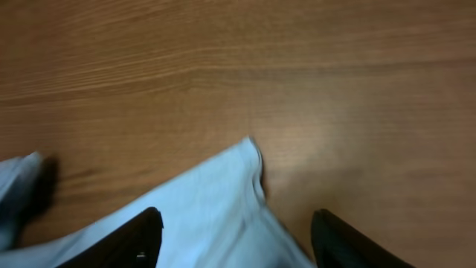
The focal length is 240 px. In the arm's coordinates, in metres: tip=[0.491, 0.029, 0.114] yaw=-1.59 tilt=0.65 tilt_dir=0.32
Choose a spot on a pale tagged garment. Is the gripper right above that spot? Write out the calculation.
Pale tagged garment: at (224, 231)
Going straight down, the gripper lands at: (269, 197)
Error right in the picture ≈ -0.041 m
Error up in the picture ≈ -0.032 m
Picture right, in the arm's axes = (cos(yaw), sin(yaw)) = (cos(-1.59), sin(-1.59)) = (-0.019, -1.000)
Picture up, in the arm's axes = (-sin(yaw), cos(yaw)) = (1.000, -0.019)
Move = error right * picture right + error up * picture up = -0.041 * (-0.019, -1.000) + (-0.032) * (1.000, -0.019) = (-0.031, 0.042) m
Goal = tip + move = (0.491, 0.029) + (-0.031, 0.042) = (0.460, 0.071) m
Distance to move = sqrt((-0.031)^2 + 0.042^2) = 0.052 m
Lined up (within 0.02 m)? 0.052 >= 0.02, so no
